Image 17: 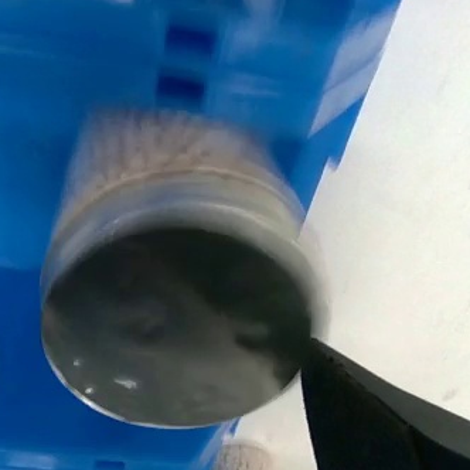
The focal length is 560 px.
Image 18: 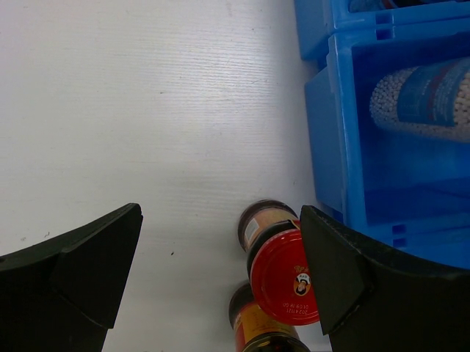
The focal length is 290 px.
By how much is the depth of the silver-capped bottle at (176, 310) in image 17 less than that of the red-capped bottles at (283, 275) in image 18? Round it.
7cm
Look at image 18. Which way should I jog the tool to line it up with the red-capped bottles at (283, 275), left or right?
right
